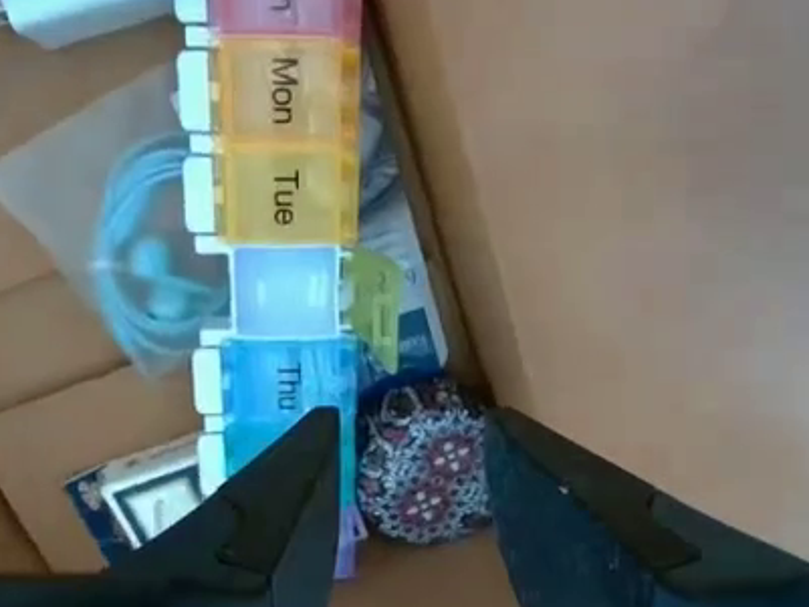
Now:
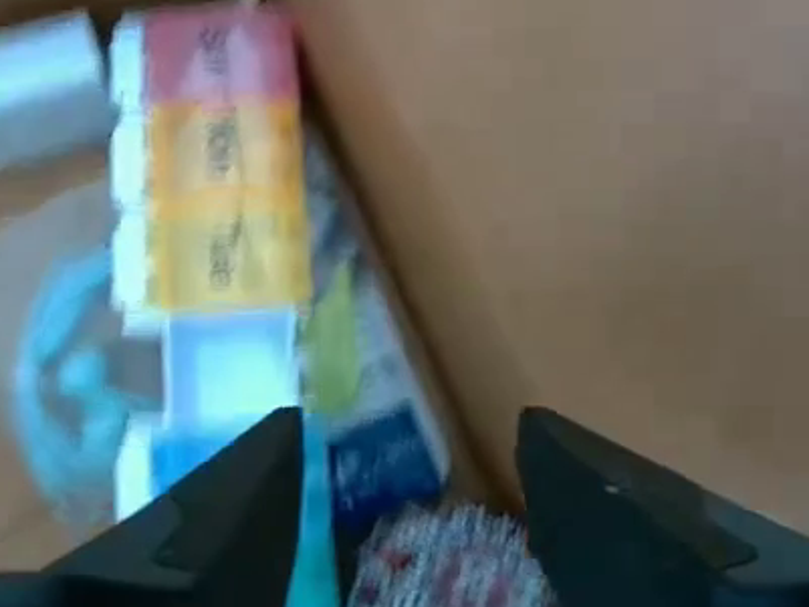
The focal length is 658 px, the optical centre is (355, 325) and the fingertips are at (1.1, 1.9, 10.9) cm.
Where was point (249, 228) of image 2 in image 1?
[308, 172]
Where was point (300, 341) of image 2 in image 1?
[345, 273]
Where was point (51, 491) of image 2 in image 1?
[129, 348]
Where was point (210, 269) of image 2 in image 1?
[274, 207]
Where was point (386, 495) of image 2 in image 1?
[398, 372]
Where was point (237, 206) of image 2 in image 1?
[298, 149]
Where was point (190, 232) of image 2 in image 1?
[255, 171]
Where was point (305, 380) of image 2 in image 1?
[345, 307]
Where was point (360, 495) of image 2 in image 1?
[377, 369]
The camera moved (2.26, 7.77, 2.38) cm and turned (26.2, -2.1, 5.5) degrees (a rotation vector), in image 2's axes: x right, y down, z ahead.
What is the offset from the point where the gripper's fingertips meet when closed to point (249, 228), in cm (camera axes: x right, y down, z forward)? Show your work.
Same point in image 1: (308, 172)
Lens distortion: small
Corrected for the turn = (308, 172) rotated by (-26.2, 2.1, -5.5) degrees = (333, 482)
Parallax in y = 482 − 228 = 254 px
Pixels from centre = 482 − 325 = 157 px
Depth = (focal length × move down − pixels from centre × move ahead) / parallax = (658 × 7.77 − 157 × 2.38) / 254 = (5112.66 − 373.66) / 254 = 4739 / 254 = 18.7 cm
Right of the camera = (x − centre x) × depth / focal length = (249 − 355) × 18.7 / 658 = -3.0 cm
Down from the camera = (y − centre y) × depth / focal length = (228 − 325) × 18.7 / 658 = -2.8 cm
From the fingertips = (right, down, depth) − fingertips = (-3.0, -2.8, 18.7) − (1.1, 1.9, 10.9) = (-4.1, -4.7, 7.8) cm
Would the fingertips close on that exact spot? no
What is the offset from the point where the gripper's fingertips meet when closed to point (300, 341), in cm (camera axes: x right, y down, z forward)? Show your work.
Same point in image 1: (345, 273)
Lens distortion: small
Corrected for the turn = (345, 273) rotated by (-26.2, 2.1, -5.5) degrees = (380, 586)
Parallax in y = 586 − 341 = 245 px
Pixels from centre = 586 − 325 = 261 px
Depth = (focal length × move down − pixels from centre × move ahead) / parallax = (658 × 7.77 − 261 × 2.38) / 245 = (5112.66 − 621.18) / 245 = 4491.48 / 245 = 18.3 cm
Right of the camera = (x − centre x) × depth / focal length = (300 − 355) × 18.3 / 658 = -1.5 cm
Down from the camera = (y − centre y) × depth / focal length = (341 − 325) × 18.3 / 658 = 0.4 cm
From the fingertips = (right, down, depth) − fingertips = (-1.5, 0.4, 18.3) − (1.1, 1.9, 10.9) = (-2.6, -1.5, 7.4) cm
Would the fingertips close on that exact spot? no
